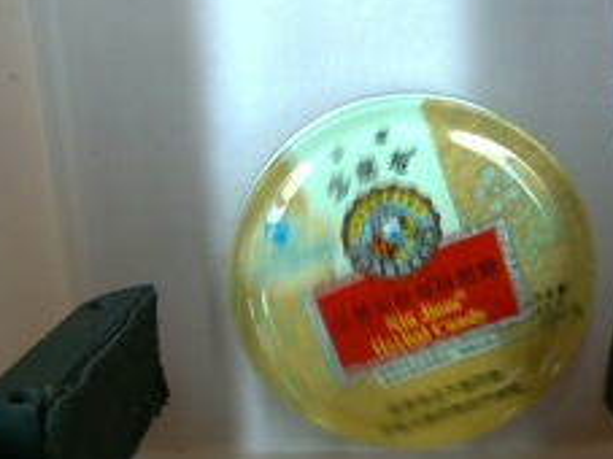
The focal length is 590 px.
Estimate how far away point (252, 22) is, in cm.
12.4
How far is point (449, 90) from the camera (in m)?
0.126
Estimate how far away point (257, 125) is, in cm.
12.9
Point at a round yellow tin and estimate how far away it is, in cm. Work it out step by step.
Position in the image: (414, 282)
Opposite edges: (233, 271), (592, 271)
Apparent size = 592 - 233 = 359 px
Real size ≈ 6.9 cm
Distance from the camera = focal length · real size / apparent size = 590 · 6.9 / 359 = 11.3 cm
